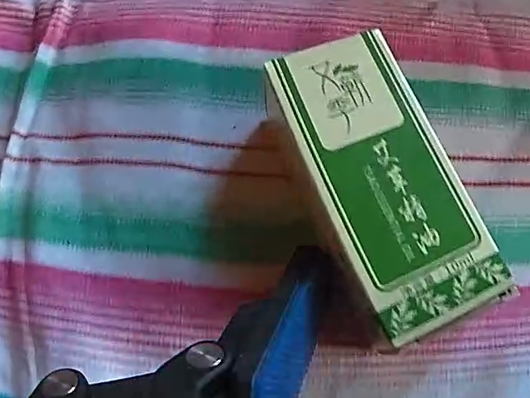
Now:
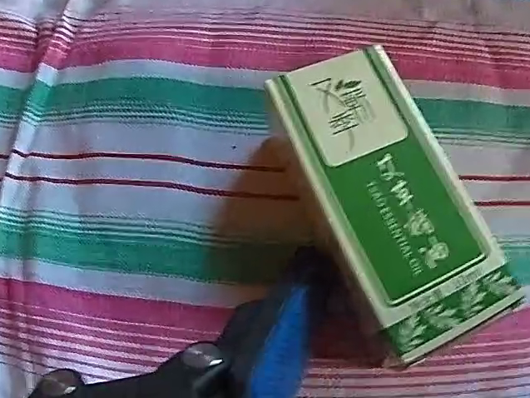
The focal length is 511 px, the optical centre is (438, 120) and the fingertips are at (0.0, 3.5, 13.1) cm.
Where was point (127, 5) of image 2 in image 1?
out of view
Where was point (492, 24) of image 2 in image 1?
[491, 6]
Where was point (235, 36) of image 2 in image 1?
[237, 16]
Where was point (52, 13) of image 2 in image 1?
out of view
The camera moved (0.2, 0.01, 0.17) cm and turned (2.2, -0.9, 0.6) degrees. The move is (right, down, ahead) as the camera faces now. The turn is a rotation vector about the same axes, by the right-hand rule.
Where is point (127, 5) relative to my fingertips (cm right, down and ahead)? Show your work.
In image 1: out of view, so can't triangulate
Estimated depth ≈ 14.4 cm
Right of the camera ≈ -10.3 cm
Down from the camera ≈ -3.8 cm
From the fingertips = (right, down, depth) - fingertips = (-10.3, -3.8, 14.4) - (0.0, 3.5, 13.1) = (-10.3, -7.3, 1.3) cm
Between the fingers? no
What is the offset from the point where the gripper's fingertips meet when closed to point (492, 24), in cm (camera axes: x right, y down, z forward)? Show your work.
In image 1: (491, 6)
Lens distortion: small
Corrected for the turn = (491, 6) rotated by (-2.2, 0.9, -0.6) degrees = (498, 26)
Shift in x = 498 - 492 = 6 px, too small to triangulate
Estimated depth ≈ 17.2 cm
Right of the camera = (x - centre x) * depth / focal length = (492 - 438) * 17.2 / 511 = 1.8 cm
Down from the camera = (y - centre y) * depth / focal length = (24 - 120) * 17.2 / 511 = -3.2 cm
From the fingertips = (right, down, depth) - fingertips = (1.8, -3.2, 17.2) - (0.0, 3.5, 13.1) = (1.8, -6.7, 4.1) cm
Between the fingers? no
